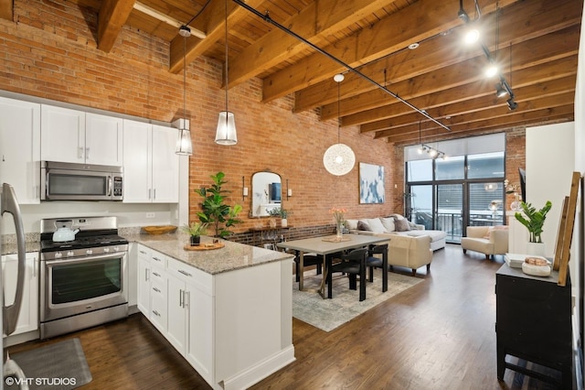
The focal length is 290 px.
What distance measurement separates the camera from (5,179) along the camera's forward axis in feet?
9.31

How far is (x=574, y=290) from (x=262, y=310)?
4008 millimetres

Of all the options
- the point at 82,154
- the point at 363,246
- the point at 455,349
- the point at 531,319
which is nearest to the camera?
the point at 531,319

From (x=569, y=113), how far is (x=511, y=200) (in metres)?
2.24

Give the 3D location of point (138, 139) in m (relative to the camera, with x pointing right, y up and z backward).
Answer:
(-1.97, 0.71, -3.71)

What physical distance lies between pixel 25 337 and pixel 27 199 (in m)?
1.37

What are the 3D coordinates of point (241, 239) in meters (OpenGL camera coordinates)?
(-0.86, -0.76, -4.95)

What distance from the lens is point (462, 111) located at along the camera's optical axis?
19.6ft

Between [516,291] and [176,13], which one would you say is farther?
[176,13]

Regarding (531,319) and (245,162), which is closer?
(531,319)

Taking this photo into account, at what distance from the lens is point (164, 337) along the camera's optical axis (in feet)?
9.29

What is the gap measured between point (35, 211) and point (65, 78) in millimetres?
1562

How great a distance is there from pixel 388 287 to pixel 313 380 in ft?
8.82

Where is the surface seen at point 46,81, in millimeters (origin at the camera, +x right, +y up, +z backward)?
(-2777, 1273, -3275)

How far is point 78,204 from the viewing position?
11.6 feet

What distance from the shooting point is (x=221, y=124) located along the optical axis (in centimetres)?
270

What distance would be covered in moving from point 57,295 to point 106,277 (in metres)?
0.44

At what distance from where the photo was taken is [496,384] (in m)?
2.27

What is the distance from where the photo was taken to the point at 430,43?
390cm

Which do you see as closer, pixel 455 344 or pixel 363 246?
pixel 455 344

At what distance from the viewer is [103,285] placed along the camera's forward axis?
323 centimetres

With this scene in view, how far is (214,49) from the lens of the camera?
4.38m

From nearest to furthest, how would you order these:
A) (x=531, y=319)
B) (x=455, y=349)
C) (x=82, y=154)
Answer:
(x=531, y=319) → (x=455, y=349) → (x=82, y=154)
